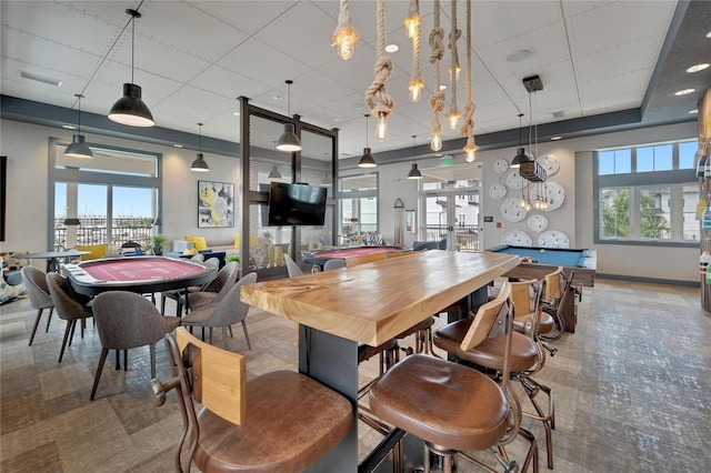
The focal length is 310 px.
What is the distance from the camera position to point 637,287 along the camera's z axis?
244 inches

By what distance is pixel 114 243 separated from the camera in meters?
7.51

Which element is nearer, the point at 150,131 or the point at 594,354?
the point at 594,354

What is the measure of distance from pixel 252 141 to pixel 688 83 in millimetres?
6370

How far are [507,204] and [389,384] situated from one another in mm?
7835

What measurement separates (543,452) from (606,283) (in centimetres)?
632

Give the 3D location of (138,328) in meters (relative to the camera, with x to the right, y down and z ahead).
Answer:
(-1.64, 0.69, 2.35)

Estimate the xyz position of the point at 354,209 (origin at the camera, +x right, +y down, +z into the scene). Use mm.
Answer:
(-20, -982, 11203)

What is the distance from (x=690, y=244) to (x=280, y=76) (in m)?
8.24

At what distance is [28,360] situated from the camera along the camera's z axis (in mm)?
2965

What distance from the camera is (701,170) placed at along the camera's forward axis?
4027 mm

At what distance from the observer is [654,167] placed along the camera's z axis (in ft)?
21.3

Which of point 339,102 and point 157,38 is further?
point 339,102

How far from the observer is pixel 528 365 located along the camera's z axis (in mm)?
1466

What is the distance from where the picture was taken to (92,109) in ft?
19.6

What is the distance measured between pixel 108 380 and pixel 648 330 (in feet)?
19.0

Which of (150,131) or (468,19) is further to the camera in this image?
(150,131)

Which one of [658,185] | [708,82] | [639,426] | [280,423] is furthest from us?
[658,185]

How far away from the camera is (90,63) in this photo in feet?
13.9

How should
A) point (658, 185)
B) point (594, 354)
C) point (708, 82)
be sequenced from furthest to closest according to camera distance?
point (658, 185) → point (708, 82) → point (594, 354)

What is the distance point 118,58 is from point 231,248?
18.4 feet

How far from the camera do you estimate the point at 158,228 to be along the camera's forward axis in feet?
26.1

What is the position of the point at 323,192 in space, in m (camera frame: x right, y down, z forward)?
(-0.63, -0.88, 6.22)
